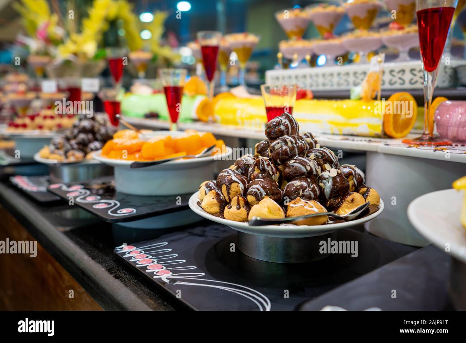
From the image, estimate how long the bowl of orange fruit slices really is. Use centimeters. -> About 24.9 centimetres.
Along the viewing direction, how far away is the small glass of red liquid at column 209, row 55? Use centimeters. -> I'd estimate 150.9 centimetres.
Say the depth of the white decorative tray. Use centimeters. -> Depth: 133.6 centimetres.
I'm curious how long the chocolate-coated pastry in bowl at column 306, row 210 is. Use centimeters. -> Best guess, 5.7 centimetres.
